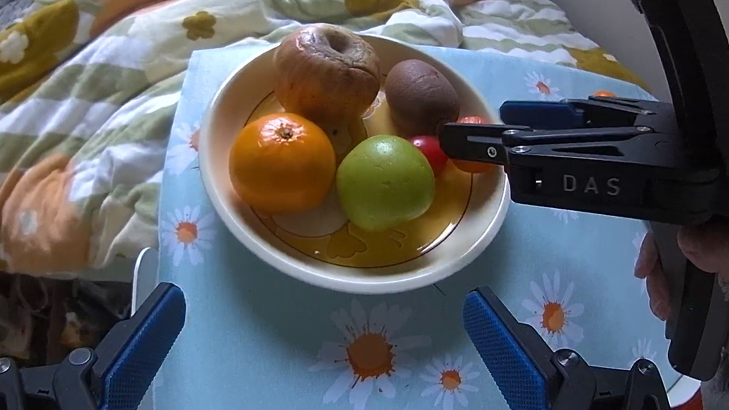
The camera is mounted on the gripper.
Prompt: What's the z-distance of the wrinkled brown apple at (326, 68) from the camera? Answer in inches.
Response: 6.9 inches.

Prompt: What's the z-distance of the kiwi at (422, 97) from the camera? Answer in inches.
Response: 8.1 inches.

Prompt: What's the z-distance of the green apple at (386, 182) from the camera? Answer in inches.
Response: 6.2 inches.

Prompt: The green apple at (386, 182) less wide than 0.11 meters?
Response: Yes.

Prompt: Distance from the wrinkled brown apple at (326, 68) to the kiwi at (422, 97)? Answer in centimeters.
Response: 7.1 centimeters.

